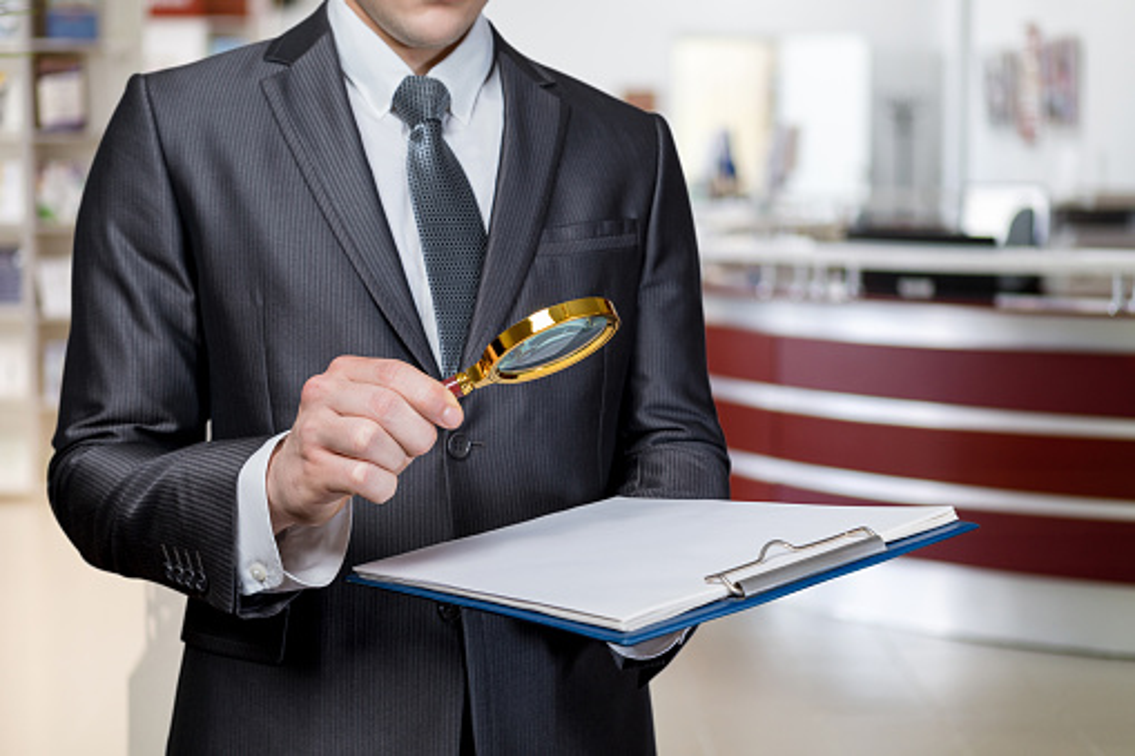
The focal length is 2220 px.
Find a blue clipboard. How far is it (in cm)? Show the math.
Position in the image: (685, 616)
Endpoints: (351, 580), (975, 527)
Size in pixels = sqrt((975 - 351)^2 + (580 - 527)^2) = 626 px
Physical size ≈ 35.0 cm
Depth = focal length * physical size / size in pixels = 2220 * 35.0 / 626 = 124.1 cm
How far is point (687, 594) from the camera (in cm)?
123.4
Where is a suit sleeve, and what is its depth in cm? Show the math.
Position in the image: (143, 384)
Endpoints: (130, 81), (166, 585)
Size in pixels = sqrt((166 - 130)^2 + (585 - 81)^2) = 505 px
Physical size ≈ 32.8 cm
Depth = focal length * physical size / size in pixels = 2220 * 32.8 / 505 = 144.2 cm
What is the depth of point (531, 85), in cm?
159.4
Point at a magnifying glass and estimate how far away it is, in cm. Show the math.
Position in the image: (540, 344)
Endpoints: (449, 389), (614, 311)
Size in pixels = sqrt((614 - 449)^2 + (389 - 311)^2) = 183 px
Physical size ≈ 10.6 cm
Depth = focal length * physical size / size in pixels = 2220 * 10.6 / 183 = 128.6 cm
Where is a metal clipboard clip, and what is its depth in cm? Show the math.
Position in the image: (801, 567)
Endpoints: (705, 580), (881, 538)
Size in pixels = sqrt((881 - 705)^2 + (580 - 538)^2) = 181 px
Physical size ≈ 10.4 cm
Depth = focal length * physical size / size in pixels = 2220 * 10.4 / 181 = 127.6 cm
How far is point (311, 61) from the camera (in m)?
1.53
